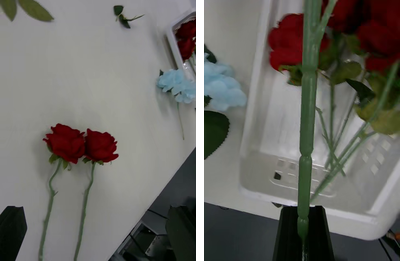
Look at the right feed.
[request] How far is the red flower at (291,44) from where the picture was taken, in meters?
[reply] 0.221
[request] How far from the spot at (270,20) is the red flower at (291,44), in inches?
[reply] 2.8
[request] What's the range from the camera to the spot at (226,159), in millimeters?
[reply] 379
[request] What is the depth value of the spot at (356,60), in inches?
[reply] 11.3
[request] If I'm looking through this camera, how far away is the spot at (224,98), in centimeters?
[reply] 28.7
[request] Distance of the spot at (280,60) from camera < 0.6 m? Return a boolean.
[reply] true
